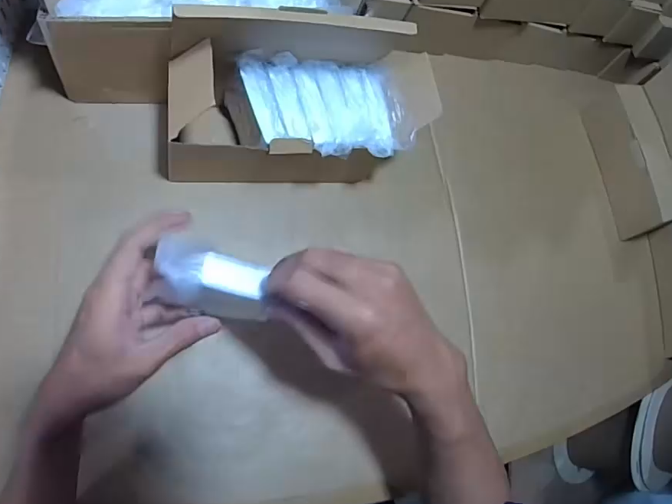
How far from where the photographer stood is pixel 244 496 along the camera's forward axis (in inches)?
16.66

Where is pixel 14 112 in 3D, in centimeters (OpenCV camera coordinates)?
(-35.2, -15.3, 42.0)

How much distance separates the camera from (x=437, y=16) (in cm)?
54.0

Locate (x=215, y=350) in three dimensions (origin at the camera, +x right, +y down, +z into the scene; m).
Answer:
(-0.114, 0.098, 0.448)

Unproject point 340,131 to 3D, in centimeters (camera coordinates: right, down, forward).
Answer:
(0.6, -11.0, 43.3)

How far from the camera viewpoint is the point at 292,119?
42.2 centimetres

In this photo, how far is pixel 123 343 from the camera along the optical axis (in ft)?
0.965

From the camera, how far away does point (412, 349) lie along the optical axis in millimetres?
303

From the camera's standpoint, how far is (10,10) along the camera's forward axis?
39.6cm

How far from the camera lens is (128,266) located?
300mm

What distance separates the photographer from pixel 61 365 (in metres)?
0.283

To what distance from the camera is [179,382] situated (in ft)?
1.416
